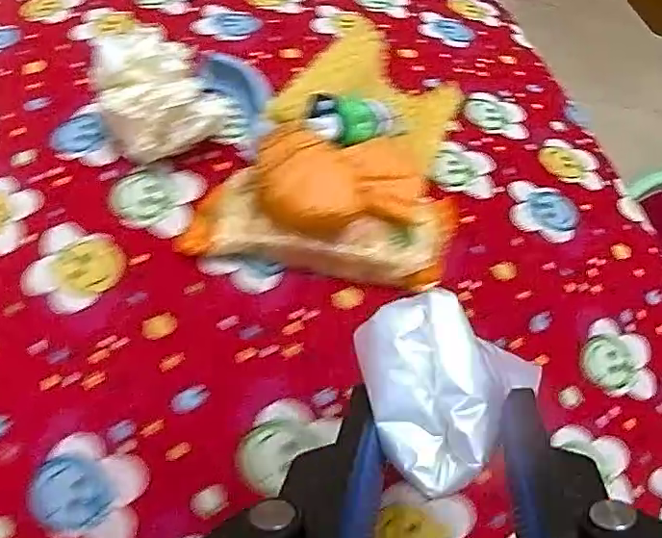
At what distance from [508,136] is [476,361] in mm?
239

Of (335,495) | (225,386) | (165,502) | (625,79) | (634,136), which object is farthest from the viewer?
(625,79)

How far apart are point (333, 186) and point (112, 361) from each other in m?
0.099

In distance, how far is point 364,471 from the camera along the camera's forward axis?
9.1cm

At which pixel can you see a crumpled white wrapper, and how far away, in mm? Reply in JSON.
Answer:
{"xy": [151, 97], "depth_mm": 224}

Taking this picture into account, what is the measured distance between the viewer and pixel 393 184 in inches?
8.80

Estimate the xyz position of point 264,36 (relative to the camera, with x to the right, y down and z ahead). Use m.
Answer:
(-0.042, -0.132, 0.320)

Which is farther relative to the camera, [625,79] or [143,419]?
[625,79]

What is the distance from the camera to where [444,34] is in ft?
1.188

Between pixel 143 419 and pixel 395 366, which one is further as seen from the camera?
pixel 143 419

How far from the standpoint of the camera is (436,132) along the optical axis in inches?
10.64

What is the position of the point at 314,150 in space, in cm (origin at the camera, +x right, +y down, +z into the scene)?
(-0.7, -4.3, 21.3)

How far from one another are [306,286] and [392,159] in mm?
60

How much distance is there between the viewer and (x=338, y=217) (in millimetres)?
203

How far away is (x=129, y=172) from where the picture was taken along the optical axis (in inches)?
9.65

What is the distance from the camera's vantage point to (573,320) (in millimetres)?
244

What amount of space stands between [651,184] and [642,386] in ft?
0.615

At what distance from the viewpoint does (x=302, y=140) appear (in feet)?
0.710
